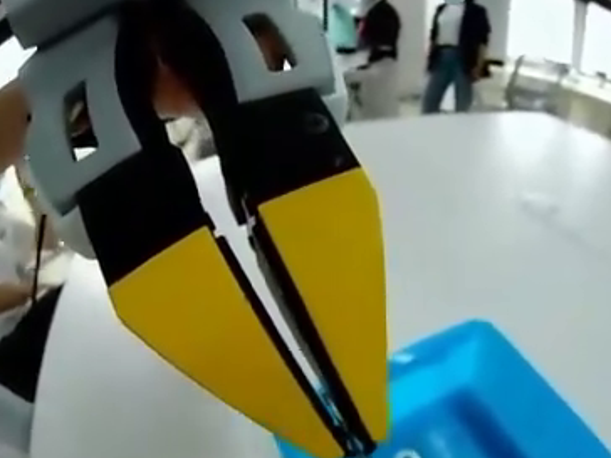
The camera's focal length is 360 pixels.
Could you estimate how far point column 534, row 98 is from the camera (m)? Roughly is fine. Return JSON.
Answer:
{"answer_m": 2.10}
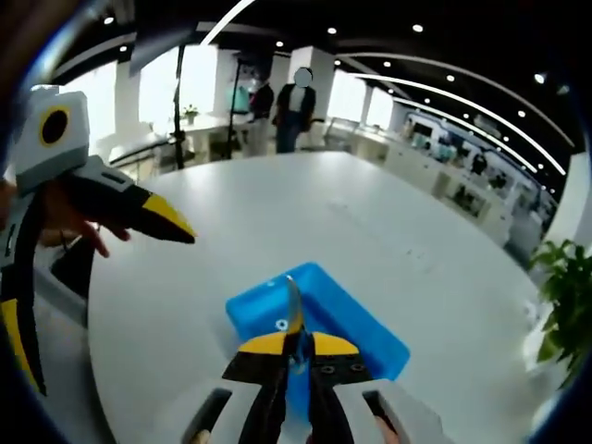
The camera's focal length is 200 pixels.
Could you estimate how far point column 371, row 340 is from the camera (m)? Roughly is fine. Return JSON.
Answer:
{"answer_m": 0.19}
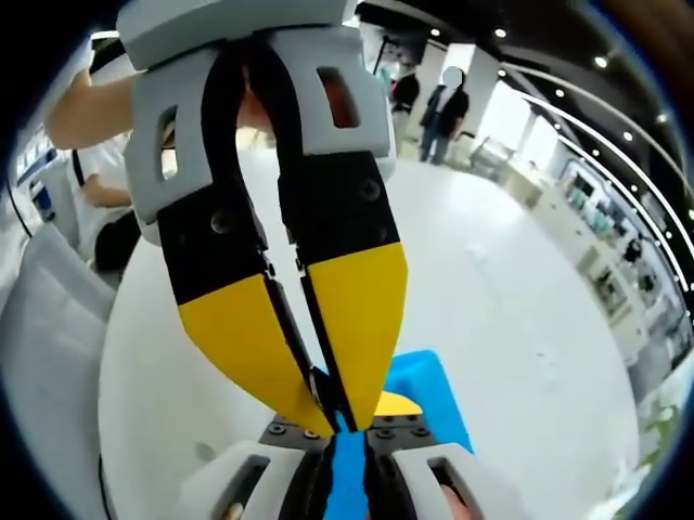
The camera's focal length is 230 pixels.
Could you estimate how far point column 476, row 326 is from the camera (m)? Roughly is fine. Return JSON.
Answer:
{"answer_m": 0.28}
